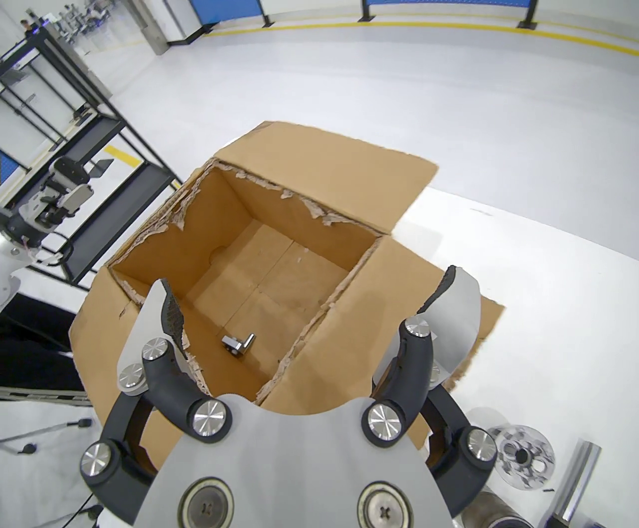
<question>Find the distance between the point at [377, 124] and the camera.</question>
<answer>1.518 m.</answer>
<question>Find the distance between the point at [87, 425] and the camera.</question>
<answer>1.249 m.</answer>
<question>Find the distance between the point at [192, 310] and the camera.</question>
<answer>0.441 m.</answer>
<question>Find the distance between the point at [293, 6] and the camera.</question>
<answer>2.482 m.</answer>
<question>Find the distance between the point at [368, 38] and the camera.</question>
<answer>2.020 m.</answer>
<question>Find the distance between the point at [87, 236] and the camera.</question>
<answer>1.280 m.</answer>
